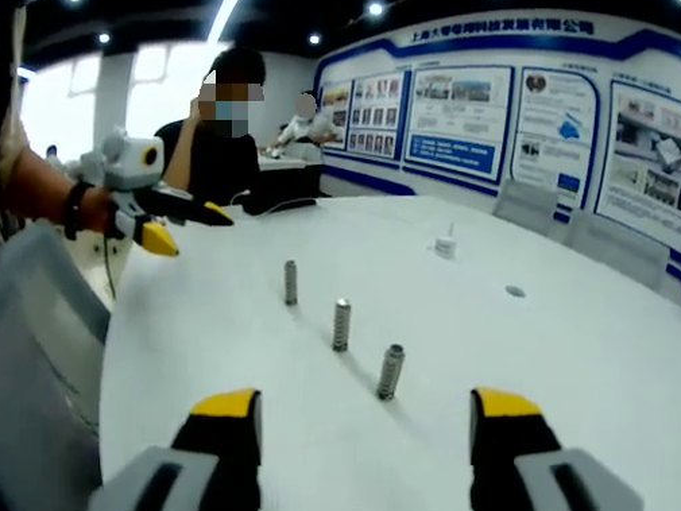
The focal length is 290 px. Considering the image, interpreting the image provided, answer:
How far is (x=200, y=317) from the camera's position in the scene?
30.8 cm

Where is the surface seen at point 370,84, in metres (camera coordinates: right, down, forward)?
(0.335, -2.217, 3.170)

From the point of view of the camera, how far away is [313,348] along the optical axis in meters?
0.28

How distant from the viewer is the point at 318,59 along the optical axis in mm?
4185

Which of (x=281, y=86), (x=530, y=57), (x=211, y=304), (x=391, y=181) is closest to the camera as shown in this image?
(x=211, y=304)

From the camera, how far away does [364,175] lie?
361.0cm

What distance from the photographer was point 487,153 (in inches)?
80.74

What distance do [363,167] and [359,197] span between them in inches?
108.76

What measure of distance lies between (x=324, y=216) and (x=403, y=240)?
0.782 ft

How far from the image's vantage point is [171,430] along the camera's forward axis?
0.17m

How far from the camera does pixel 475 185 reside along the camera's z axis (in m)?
2.23

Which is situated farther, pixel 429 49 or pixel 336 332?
pixel 429 49

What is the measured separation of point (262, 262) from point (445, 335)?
0.31m

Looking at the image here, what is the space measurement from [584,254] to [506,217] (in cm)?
111.5

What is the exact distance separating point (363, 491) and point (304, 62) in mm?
5398

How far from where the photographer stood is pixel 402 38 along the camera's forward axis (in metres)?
2.54

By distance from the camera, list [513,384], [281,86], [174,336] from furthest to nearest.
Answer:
[281,86]
[174,336]
[513,384]

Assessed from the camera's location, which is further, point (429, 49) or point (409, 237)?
point (429, 49)

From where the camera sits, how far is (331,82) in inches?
155.40

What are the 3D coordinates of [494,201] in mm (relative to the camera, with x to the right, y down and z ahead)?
(1282, -462, 2100)

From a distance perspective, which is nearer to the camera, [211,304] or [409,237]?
[211,304]

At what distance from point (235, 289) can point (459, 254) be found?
0.45 m

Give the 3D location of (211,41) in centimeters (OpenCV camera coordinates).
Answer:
(-213.6, -334.1, 315.2)
